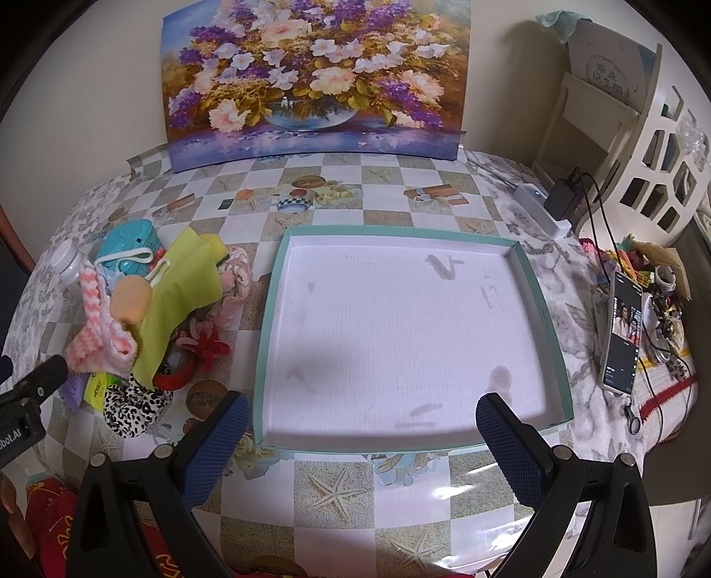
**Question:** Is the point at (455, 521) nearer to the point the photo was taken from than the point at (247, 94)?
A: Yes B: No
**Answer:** A

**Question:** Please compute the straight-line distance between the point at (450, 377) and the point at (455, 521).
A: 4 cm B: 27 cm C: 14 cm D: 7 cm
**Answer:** C

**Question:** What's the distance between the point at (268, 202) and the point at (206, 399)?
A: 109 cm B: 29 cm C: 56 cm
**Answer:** B

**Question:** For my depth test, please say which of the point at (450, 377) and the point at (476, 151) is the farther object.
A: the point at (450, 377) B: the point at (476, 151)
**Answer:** B

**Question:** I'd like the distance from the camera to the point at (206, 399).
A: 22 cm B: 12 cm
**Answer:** A

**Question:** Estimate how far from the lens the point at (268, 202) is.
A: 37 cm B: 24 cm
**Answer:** A

